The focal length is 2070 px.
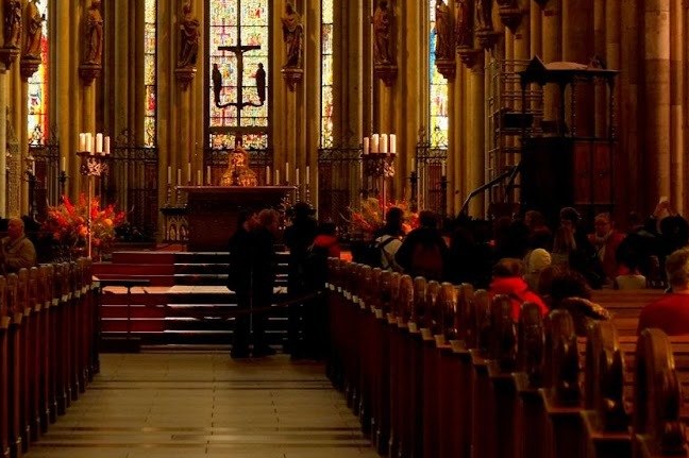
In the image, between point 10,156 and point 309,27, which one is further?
point 309,27

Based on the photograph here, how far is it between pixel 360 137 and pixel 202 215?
1284 centimetres

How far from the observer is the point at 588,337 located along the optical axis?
21.9 feet

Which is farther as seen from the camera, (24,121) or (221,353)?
(24,121)

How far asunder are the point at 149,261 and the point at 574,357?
24217 mm

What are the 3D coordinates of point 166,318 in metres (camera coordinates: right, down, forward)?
(-2.26, 1.14, 26.22)

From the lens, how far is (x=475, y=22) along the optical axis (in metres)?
35.4

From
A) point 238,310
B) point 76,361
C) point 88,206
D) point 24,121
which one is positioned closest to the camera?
point 76,361

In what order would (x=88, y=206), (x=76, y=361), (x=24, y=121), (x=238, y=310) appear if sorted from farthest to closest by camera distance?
(x=24, y=121)
(x=88, y=206)
(x=238, y=310)
(x=76, y=361)

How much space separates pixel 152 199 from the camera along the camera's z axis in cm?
4652

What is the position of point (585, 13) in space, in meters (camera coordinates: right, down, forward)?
(3.07, -2.76, 26.76)

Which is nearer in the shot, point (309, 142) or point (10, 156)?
point (10, 156)

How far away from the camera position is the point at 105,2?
1842 inches

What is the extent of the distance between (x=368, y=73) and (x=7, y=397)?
34.3 m

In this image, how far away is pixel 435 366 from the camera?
37.3ft

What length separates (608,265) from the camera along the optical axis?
17.4 m

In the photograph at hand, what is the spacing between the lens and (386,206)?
135 ft

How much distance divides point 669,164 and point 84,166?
20158 millimetres

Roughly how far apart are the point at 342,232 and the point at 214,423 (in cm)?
2641

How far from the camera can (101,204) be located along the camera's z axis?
143ft

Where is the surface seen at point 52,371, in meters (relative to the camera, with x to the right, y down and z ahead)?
(-2.29, 1.12, 16.17)

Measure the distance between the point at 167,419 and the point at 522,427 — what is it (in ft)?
28.5

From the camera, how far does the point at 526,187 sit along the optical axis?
2328 cm
